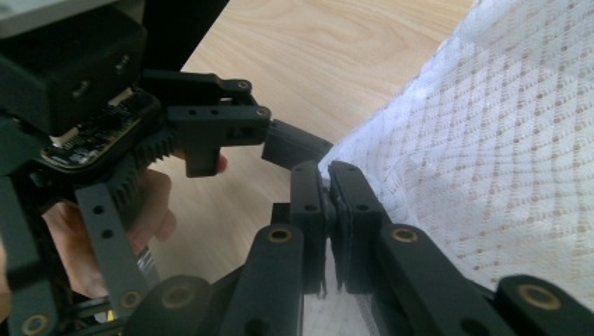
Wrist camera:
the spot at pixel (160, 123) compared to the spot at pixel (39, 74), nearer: the spot at pixel (39, 74)
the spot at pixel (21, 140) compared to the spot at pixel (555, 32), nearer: the spot at pixel (21, 140)
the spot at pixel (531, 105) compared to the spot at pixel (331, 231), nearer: the spot at pixel (331, 231)
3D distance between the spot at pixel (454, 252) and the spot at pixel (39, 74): 15.3 cm
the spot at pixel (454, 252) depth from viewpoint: 13.1 cm
